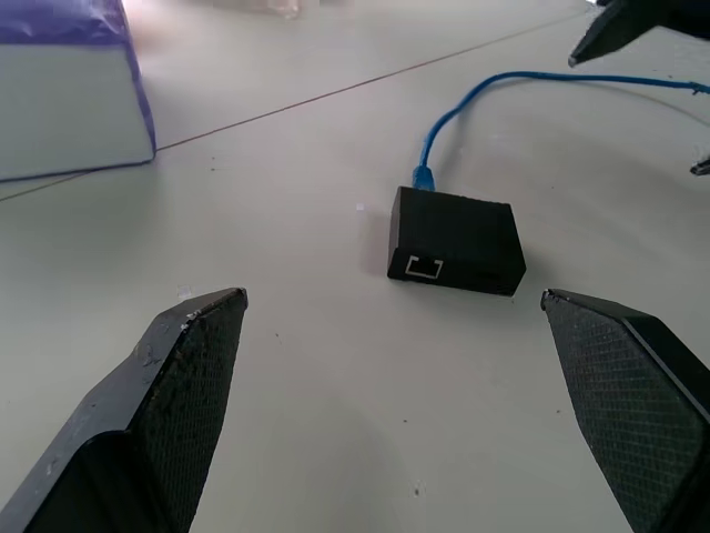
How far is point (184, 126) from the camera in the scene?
0.807 feet

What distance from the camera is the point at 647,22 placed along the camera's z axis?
19.7cm

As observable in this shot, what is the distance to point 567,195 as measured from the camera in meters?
0.243

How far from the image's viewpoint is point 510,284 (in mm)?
183

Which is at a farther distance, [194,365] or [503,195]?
[503,195]

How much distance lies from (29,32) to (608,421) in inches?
8.23

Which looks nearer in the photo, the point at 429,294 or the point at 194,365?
the point at 194,365

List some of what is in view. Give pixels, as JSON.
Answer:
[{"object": "cord", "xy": [484, 84]}]

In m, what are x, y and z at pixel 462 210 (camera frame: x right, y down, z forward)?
(0.048, -0.026, 0.195)

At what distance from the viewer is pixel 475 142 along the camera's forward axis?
0.904ft

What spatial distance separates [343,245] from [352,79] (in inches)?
6.98

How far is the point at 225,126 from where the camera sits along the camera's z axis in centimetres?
25.3

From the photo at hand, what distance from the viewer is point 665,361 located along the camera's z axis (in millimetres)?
64

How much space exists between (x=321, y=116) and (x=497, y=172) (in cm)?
11.4

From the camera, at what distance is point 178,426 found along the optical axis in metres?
0.066

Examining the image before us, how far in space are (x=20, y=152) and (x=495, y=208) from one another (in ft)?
0.679

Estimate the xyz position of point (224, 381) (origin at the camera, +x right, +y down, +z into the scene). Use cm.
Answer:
(-2.6, 2.2, 8.6)

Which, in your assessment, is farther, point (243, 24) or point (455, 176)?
point (243, 24)
